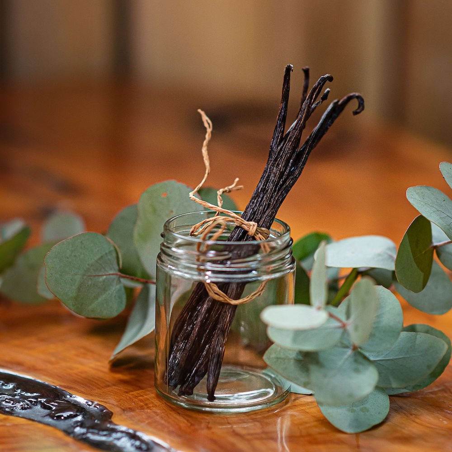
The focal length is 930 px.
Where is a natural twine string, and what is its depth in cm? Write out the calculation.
Pixel: (222, 223)
Endpoints: (199, 110), (240, 303)
Size in the image = √((240 − 199)² + (303 − 110)²) = 197 px
Real size ≈ 8.9 cm
Depth = focal length × real size / size in the image = 930 × 8.9 / 197 = 42.0 cm
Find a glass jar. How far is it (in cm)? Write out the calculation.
Pixel: (246, 322)
Endpoints: (214, 212), (214, 411)
Size in the image = 411 − 212 = 199 px
Real size ≈ 8.9 cm
Depth = focal length × real size / size in the image = 930 × 8.9 / 199 = 41.6 cm
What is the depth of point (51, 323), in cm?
50.9
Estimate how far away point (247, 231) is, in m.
0.416
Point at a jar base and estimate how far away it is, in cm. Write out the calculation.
Pixel: (234, 392)
Endpoints: (165, 399), (287, 386)
Size in the image = √((287 − 165)² + (399 − 386)²) = 123 px
Real size ≈ 5.5 cm
Depth = focal length × real size / size in the image = 930 × 5.5 / 123 = 41.6 cm
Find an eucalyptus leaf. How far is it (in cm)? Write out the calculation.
Pixel: (157, 217)
Endpoints: (140, 260), (176, 182)
Size in the image = √((176 − 140)² + (260 − 182)²) = 86 px
Real size ≈ 4.2 cm
Depth = focal length × real size / size in the image = 930 × 4.2 / 86 = 45.4 cm
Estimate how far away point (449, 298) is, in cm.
45.5
